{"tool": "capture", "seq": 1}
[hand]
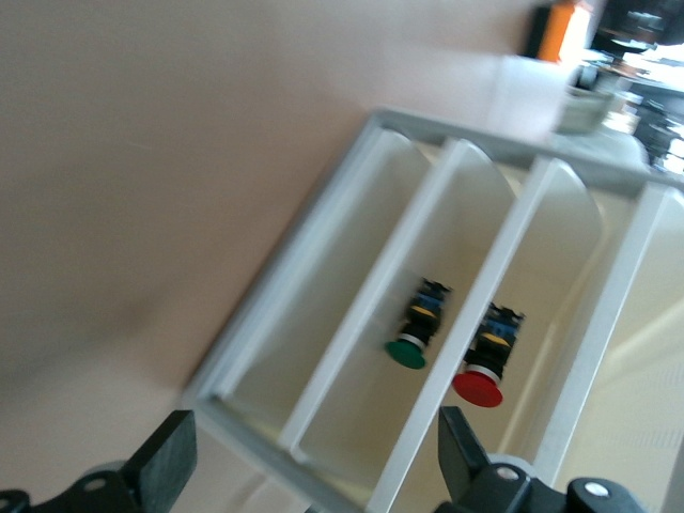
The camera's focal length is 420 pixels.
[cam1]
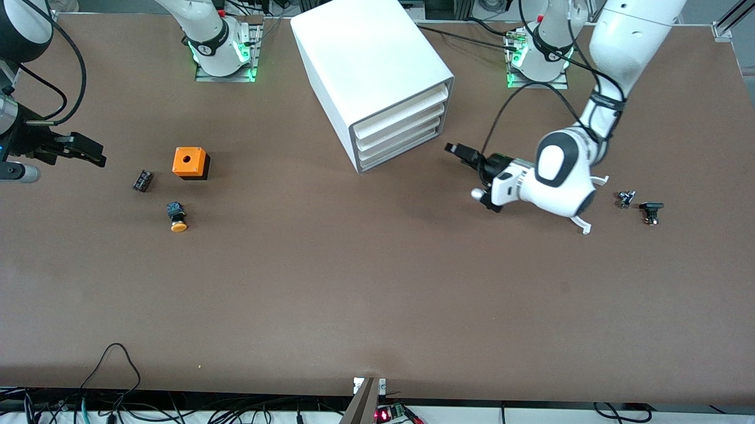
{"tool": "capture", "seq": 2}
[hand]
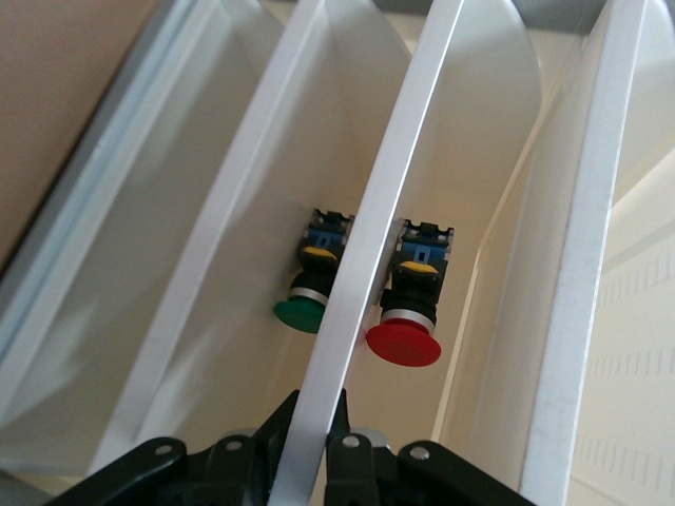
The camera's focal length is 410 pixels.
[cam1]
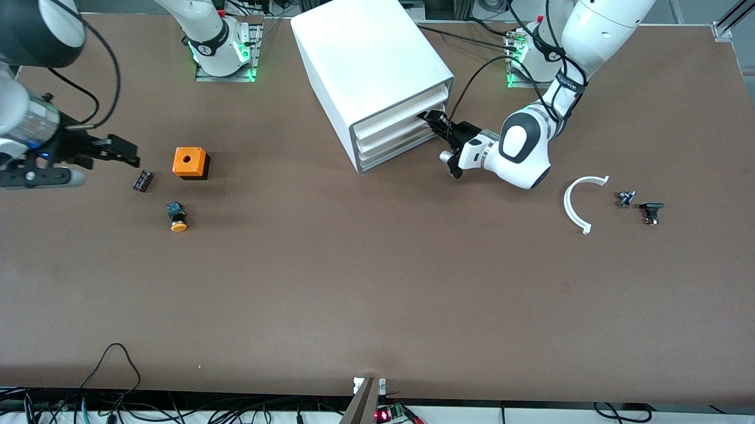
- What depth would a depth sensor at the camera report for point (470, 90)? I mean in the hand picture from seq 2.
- 22.7 cm
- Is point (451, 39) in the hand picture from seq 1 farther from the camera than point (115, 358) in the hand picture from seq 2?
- yes
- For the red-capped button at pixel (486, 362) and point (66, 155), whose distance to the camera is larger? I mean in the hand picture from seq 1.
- the red-capped button at pixel (486, 362)
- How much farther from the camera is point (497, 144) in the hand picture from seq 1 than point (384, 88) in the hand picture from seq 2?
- 6.8 cm
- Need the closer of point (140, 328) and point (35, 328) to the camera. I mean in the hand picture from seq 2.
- point (35, 328)
